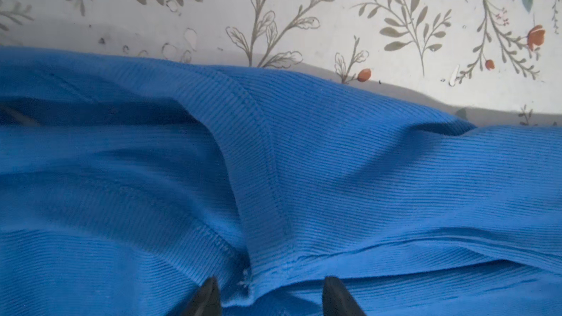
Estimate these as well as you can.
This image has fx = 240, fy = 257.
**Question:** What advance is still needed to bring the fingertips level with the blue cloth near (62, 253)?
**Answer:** 2.5 centimeters

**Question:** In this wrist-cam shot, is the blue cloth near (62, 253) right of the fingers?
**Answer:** No

